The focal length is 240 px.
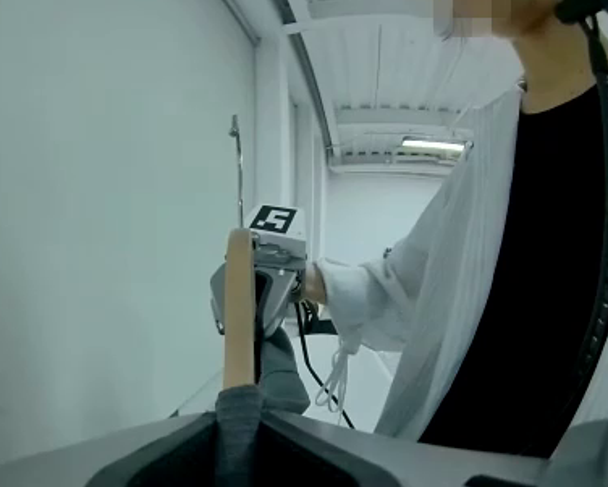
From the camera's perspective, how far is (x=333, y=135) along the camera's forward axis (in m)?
3.669

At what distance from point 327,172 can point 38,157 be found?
4.413 m

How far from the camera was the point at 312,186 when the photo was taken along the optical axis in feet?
8.539

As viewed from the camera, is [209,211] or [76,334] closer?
[76,334]

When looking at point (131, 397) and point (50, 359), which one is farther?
point (131, 397)

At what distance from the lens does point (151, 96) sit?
64.0 cm

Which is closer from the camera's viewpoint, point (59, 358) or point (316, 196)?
point (59, 358)

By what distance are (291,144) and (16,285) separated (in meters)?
2.431

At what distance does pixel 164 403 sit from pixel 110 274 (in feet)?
1.742

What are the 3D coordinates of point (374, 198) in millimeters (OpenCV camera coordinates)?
(1402, -908, 5050)

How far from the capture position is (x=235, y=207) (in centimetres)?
127.1

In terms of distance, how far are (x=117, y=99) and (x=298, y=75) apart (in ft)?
6.529

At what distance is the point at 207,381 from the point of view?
3.139ft

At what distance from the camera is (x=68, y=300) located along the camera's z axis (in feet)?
1.197

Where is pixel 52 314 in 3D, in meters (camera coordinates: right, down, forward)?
(-0.518, 0.128, 0.320)

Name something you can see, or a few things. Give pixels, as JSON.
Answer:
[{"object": "hanger", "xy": [240, 311]}]

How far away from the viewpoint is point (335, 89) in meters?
2.774

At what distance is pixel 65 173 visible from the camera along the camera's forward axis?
375 millimetres
